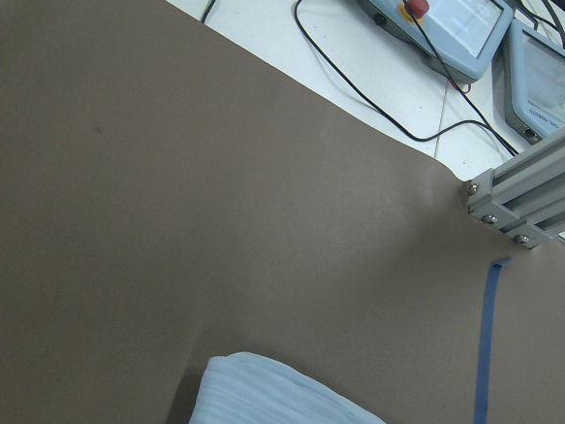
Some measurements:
[request] How much farther than the spot at pixel column 124, row 329 is the spot at pixel column 332, row 76 from the camera? In millimeters, please. Reply in plain English.
[reply] 301 millimetres, approximately.
[request] Q: distance between the spot at pixel column 326, row 27 and the spot at pixel column 124, row 329? In millimeters, please. Reply in plain English.
[reply] roughly 450 millimetres
[request] Which of the spot at pixel column 41, row 251 and the spot at pixel column 326, row 27 is the camera farther from? Reply in plain English.
[reply] The spot at pixel column 326, row 27 lies farther out.
